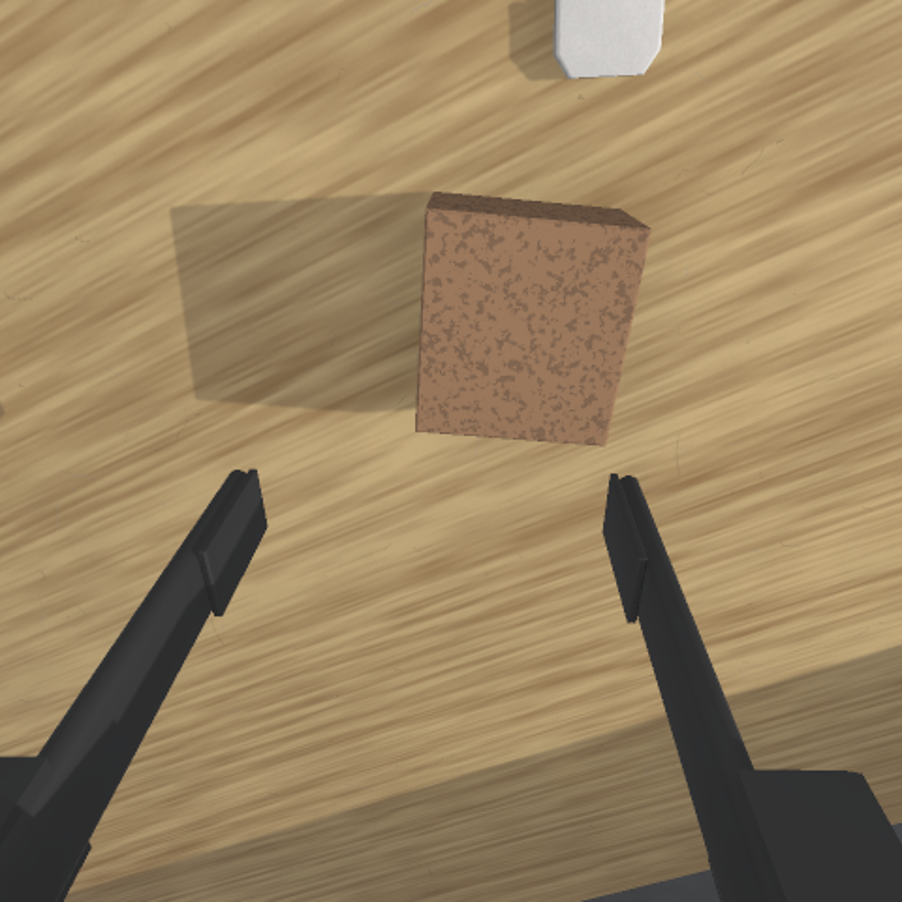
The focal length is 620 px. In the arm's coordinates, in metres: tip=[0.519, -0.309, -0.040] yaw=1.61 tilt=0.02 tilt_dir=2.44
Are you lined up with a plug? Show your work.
Plug: pixel (607, 36)
Where the gripper would land: (444, 398)
Error right in the image ≈ 0.046 m
Error up in the image ≈ 0.095 m
Image right, in the arm's axes = (cos(yaw), sin(yaw)) = (cos(1.61), sin(1.61)) = (-0.039, 0.999)
Image up, in the arm's axes = (-sin(yaw), cos(yaw)) = (-0.999, -0.039)
Move = error right * image right + error up * image up = 0.046 * (-0.039, 0.999) + 0.095 * (-0.999, -0.039) = (-0.097, 0.042) m
Target = tip + move = (0.519, -0.309) + (-0.097, 0.042) = (0.422, -0.267) m
Length of the move = sqrt((-0.097)^2 + 0.042^2) = 0.106 m
Lined up (within 0.02 m)? 0.106 >= 0.02, so no
